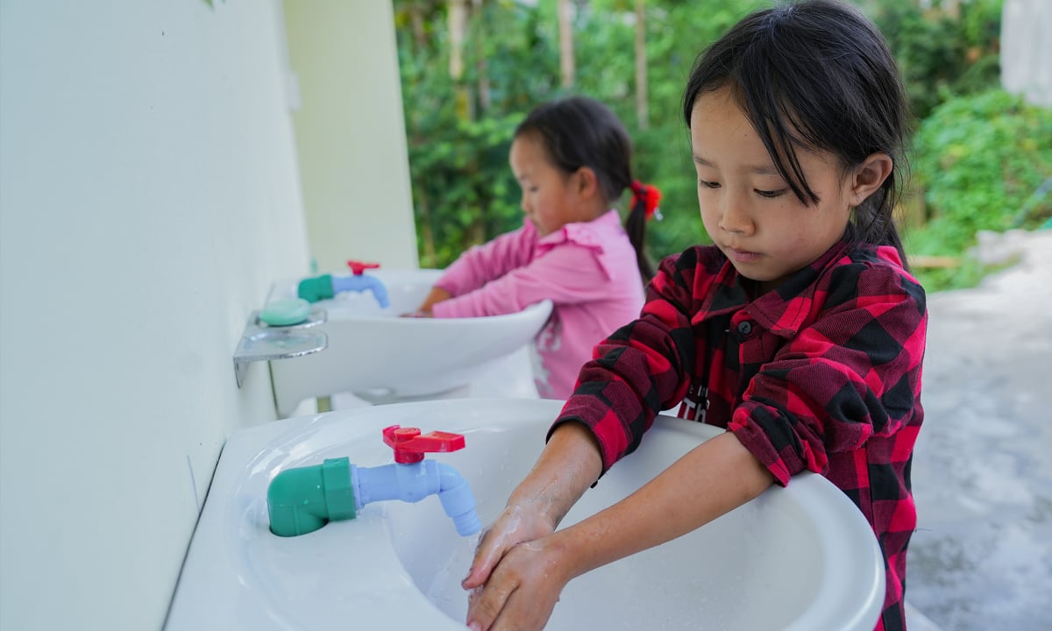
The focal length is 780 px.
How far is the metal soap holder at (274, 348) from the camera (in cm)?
80.1
